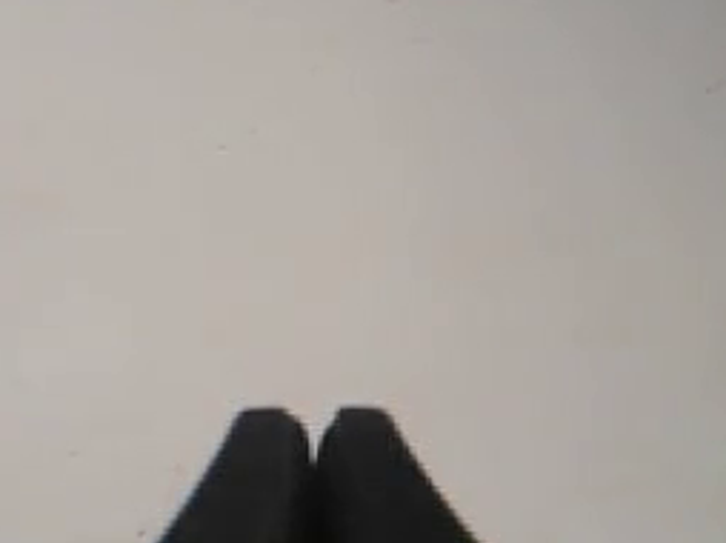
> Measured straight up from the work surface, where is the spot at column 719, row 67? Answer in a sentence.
Its height is 0.0 inches.
